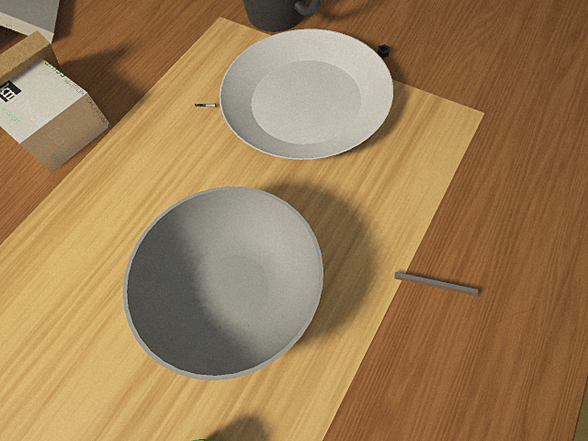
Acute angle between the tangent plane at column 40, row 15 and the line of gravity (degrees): 49°
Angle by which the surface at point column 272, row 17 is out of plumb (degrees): 6°
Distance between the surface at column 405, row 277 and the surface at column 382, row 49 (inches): 11 inches
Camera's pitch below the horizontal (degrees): 63°
